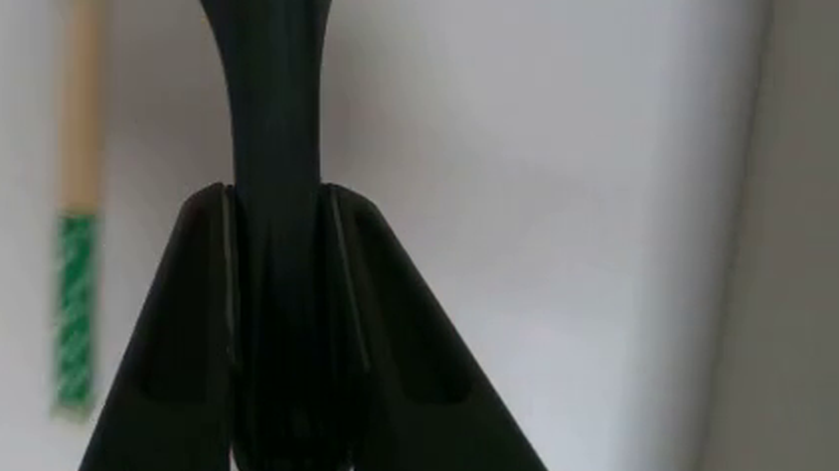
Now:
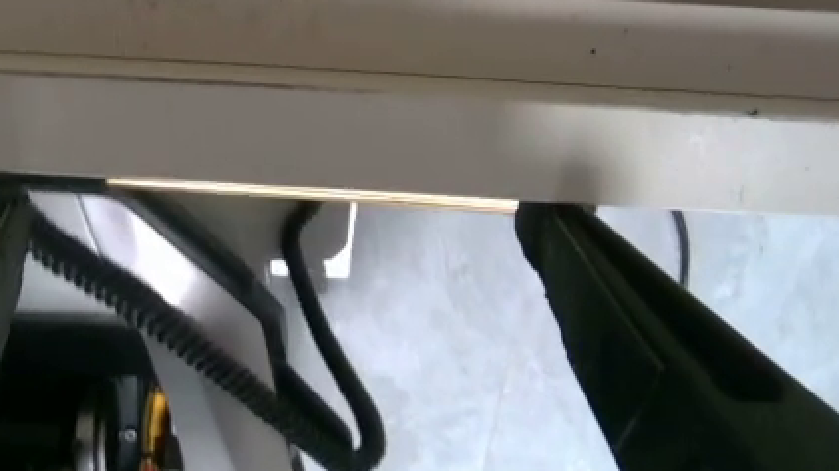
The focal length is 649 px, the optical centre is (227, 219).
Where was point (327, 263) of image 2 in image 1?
out of view
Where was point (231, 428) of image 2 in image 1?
out of view
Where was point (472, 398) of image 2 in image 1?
out of view
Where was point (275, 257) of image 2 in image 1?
out of view
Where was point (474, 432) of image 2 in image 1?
out of view
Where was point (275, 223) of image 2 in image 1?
out of view
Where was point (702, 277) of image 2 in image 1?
out of view
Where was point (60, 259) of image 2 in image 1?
out of view
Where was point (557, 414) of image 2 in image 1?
out of view
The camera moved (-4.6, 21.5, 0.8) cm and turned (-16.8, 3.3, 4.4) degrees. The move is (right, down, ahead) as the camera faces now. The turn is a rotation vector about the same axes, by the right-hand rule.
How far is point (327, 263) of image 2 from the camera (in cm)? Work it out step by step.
Match in image 1: out of view, so can't triangulate
Depth ≈ 70.7 cm
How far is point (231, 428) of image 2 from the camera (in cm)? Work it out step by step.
Match in image 1: out of view, so can't triangulate
Depth ≈ 48.7 cm
